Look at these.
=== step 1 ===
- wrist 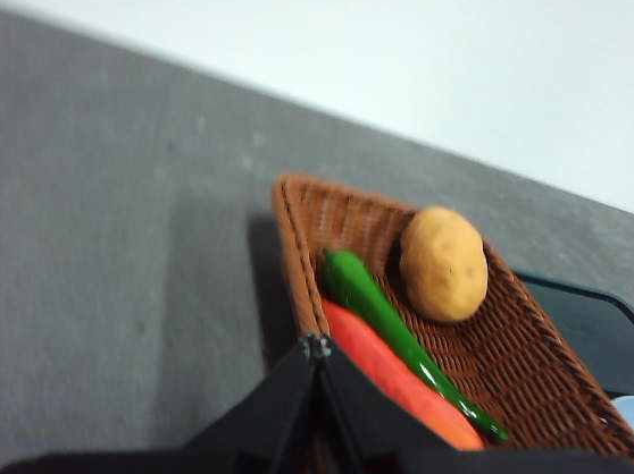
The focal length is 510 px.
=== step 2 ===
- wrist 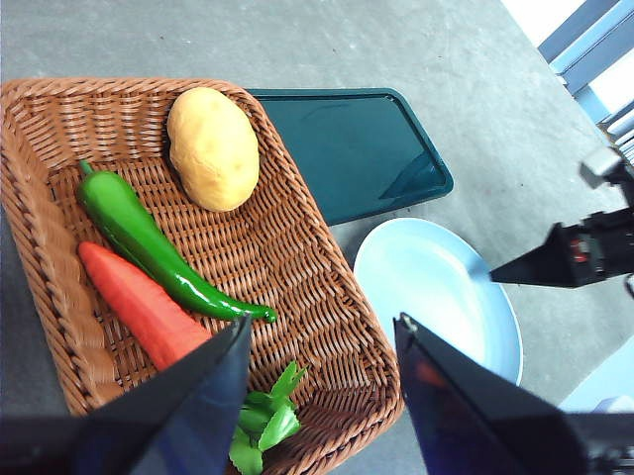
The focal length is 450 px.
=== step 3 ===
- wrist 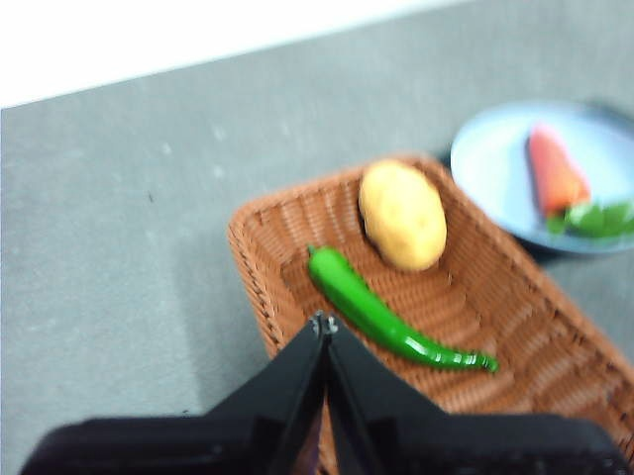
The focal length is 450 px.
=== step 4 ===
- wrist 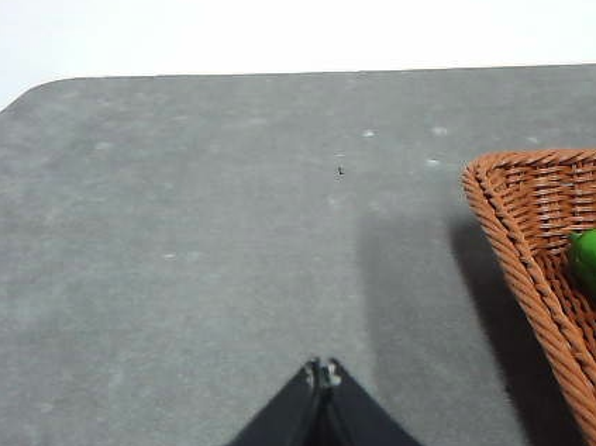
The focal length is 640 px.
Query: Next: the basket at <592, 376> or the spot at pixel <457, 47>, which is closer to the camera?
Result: For the basket at <592, 376> versus the spot at pixel <457, 47>, closer to the camera is the basket at <592, 376>.
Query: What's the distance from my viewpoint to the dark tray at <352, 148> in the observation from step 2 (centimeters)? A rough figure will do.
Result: The depth of the dark tray at <352, 148> in the observation from step 2 is 51 cm.
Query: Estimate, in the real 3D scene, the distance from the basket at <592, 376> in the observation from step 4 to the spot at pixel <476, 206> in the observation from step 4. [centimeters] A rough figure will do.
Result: Straight-line distance, the basket at <592, 376> in the observation from step 4 to the spot at pixel <476, 206> in the observation from step 4: 13 cm.
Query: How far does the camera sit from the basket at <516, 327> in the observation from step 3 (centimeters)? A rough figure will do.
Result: Measured from the camera, the basket at <516, 327> in the observation from step 3 is 33 cm away.
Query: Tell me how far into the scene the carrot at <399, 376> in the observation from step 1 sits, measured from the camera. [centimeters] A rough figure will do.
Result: The carrot at <399, 376> in the observation from step 1 has a depth from the camera of 28 cm.
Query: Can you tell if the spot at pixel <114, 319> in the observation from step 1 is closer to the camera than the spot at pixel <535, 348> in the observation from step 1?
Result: yes
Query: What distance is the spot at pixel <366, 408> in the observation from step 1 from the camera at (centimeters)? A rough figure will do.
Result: From where the picture was taken, the spot at pixel <366, 408> in the observation from step 1 is about 9 cm away.
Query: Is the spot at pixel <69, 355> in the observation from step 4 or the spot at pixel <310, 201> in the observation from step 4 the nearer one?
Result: Between the spot at pixel <69, 355> in the observation from step 4 and the spot at pixel <310, 201> in the observation from step 4, the one more in the foreground is the spot at pixel <69, 355> in the observation from step 4.
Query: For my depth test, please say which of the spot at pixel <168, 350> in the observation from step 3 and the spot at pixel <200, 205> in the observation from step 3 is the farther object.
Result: Of the spot at pixel <168, 350> in the observation from step 3 and the spot at pixel <200, 205> in the observation from step 3, the one with the larger depth is the spot at pixel <200, 205> in the observation from step 3.
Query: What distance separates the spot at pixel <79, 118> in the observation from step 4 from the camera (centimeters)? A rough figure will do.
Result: The range from the camera to the spot at pixel <79, 118> in the observation from step 4 is 65 cm.
